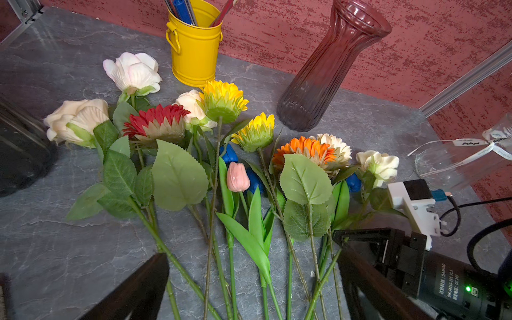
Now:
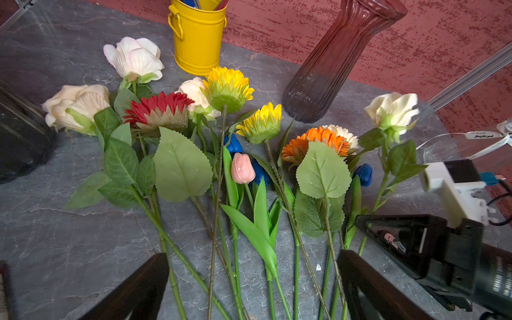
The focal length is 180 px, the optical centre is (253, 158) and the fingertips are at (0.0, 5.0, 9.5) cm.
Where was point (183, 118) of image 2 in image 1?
[180, 129]
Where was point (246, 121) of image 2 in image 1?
[240, 131]
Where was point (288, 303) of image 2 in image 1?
[282, 310]
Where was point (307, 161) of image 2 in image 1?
[287, 170]
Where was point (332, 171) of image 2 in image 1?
[313, 179]
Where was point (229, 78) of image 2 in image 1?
[224, 91]
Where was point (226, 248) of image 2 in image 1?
[221, 256]
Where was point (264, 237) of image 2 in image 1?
[258, 245]
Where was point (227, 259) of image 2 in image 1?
[222, 267]
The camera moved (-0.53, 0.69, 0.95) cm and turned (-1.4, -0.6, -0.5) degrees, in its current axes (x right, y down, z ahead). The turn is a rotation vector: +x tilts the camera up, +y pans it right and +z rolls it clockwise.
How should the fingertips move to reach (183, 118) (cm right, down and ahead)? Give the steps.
Match in image 1: (180, 129)
Lens distortion: small
Corrected for the turn = (180, 129) rotated by (1.4, 0.6, 0.5) degrees = (182, 124)
Shift in y = 124 − 118 = 6 px, too small to triangulate
Depth by eye ≈ 26.0 cm
Right of the camera ≈ -10.1 cm
Down from the camera ≈ -5.4 cm
From the fingertips = (right, down, depth) − fingertips = (-10.1, -5.4, 26.0) − (0.0, 5.0, 9.5) = (-10.1, -10.4, 16.5) cm
If I closed now, would that point be between the fingertips? no
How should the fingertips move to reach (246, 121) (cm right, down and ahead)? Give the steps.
Match in image 1: (240, 131)
Lens distortion: small
Corrected for the turn = (240, 131) rotated by (1.4, 0.6, 0.5) degrees = (242, 126)
Shift in y = 126 − 121 = 5 px, too small to triangulate
Depth by eye ≈ 29.6 cm
Right of the camera ≈ -1.3 cm
Down from the camera ≈ -5.7 cm
From the fingertips = (right, down, depth) − fingertips = (-1.3, -5.7, 29.6) − (0.0, 5.0, 9.5) = (-1.3, -10.7, 20.1) cm
If I closed now, would that point be between the fingertips? no
